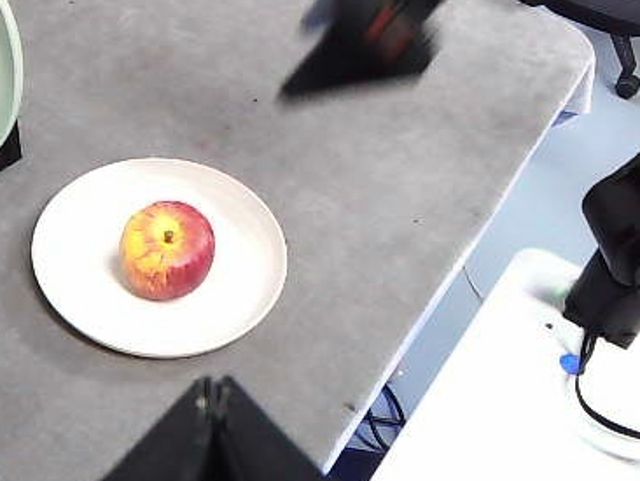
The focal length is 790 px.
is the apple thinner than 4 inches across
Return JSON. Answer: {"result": true}
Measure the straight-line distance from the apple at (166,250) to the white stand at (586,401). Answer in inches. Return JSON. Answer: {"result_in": 13.1}
